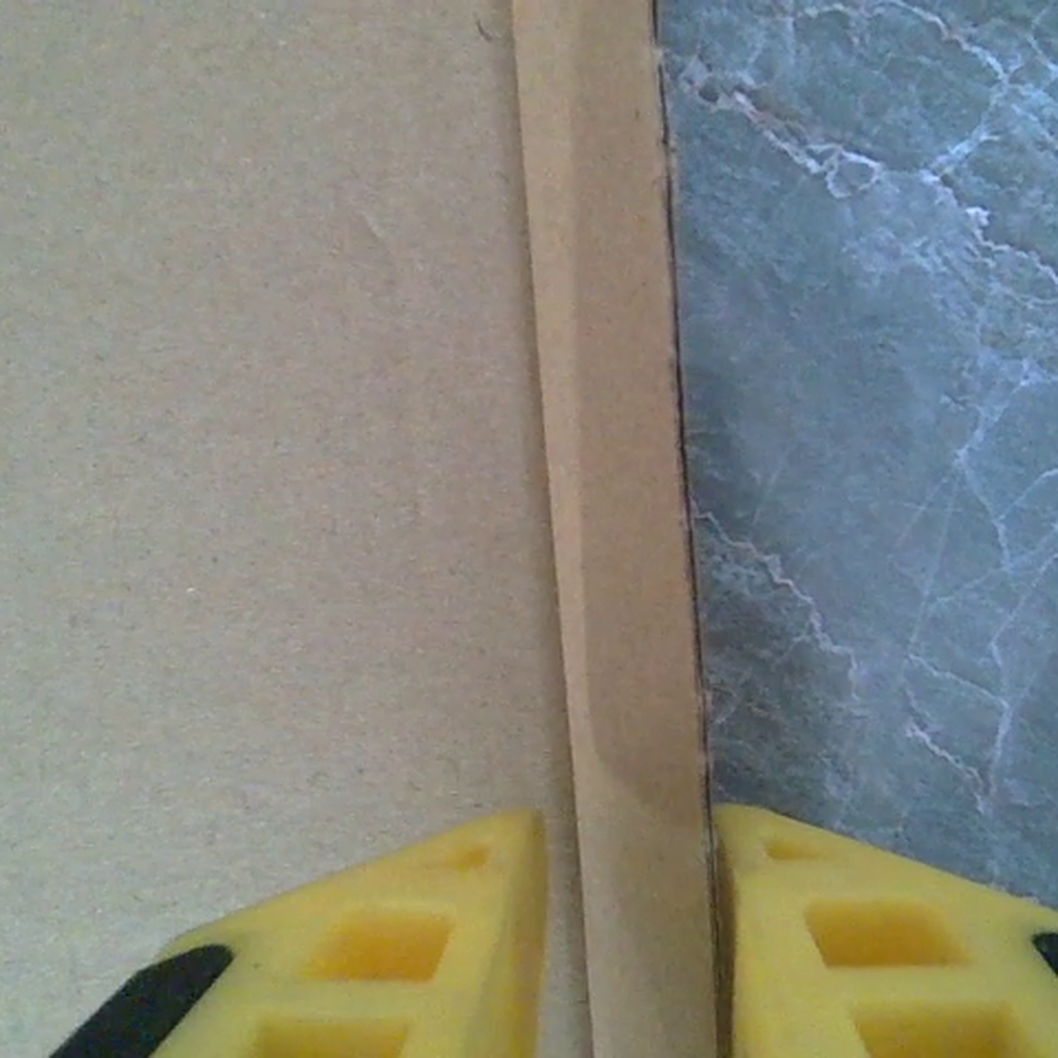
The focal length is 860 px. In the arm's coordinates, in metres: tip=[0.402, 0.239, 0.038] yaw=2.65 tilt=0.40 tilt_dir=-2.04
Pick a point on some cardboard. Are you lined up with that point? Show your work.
Cardboard: at (591, 100)
Where the gripper would land: (625, 845)
Gap right in the picture ≈ -0.004 m
Gap up in the picture ≈ 0.077 m
Picture right, in the arm's axes = (cos(yaw), sin(yaw)) = (cos(2.65), sin(2.65)) = (-0.882, 0.472)
Picture up, in the arm's axes = (-sin(yaw), cos(yaw)) = (-0.472, -0.882)
Move = gap right × picture right + gap up × picture up = -0.004 × (-0.882, 0.472) + 0.077 × (-0.472, -0.882) = (-0.033, -0.070) m
Target = tip + move = (0.402, 0.239) + (-0.033, -0.070) = (0.369, 0.169) m
Length of the move = √((-0.033)² + (-0.070)²) = 0.077 m
Lined up (within 0.02 m)? 0.077 ≥ 0.02, so no
